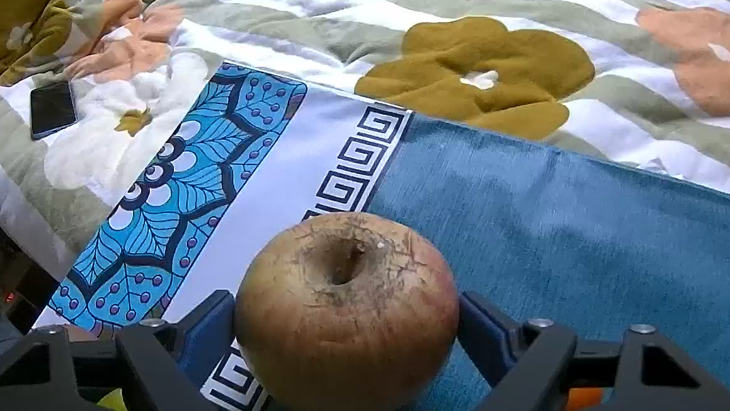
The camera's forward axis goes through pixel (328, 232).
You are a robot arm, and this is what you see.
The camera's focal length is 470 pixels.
Query: In centimeters, what is the displacement from the camera's optical center to the brown russet apple? Use the axes x right, y up, z backward.
Result: 0.2, -2.9, -11.3
